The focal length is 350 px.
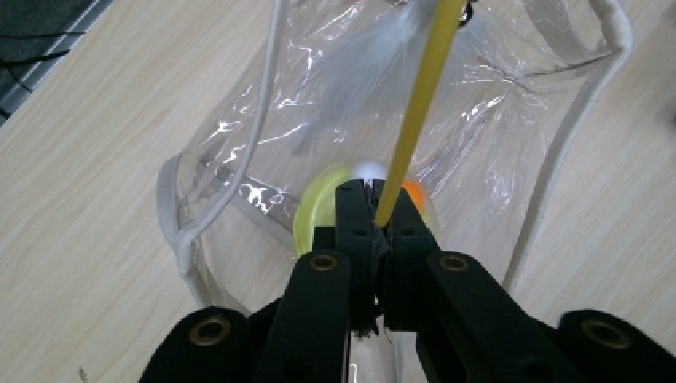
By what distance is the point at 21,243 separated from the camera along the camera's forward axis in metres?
0.32

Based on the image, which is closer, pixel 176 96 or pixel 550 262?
pixel 550 262

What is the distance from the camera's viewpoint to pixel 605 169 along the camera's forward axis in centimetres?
31.1

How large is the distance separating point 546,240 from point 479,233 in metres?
0.06

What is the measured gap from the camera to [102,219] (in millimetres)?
319

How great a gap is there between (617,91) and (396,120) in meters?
0.21

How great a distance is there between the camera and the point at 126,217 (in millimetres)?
318

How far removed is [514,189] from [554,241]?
0.189 ft

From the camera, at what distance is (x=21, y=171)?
0.33m

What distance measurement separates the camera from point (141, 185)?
12.58 inches

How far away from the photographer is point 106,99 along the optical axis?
32.6 centimetres

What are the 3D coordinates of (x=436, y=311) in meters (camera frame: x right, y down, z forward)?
(0.019, 0.024, 0.069)

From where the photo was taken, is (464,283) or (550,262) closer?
(464,283)

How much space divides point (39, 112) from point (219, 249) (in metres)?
0.22

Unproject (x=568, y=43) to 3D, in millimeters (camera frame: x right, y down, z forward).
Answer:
(213, -137, 318)

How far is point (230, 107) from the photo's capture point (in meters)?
0.32
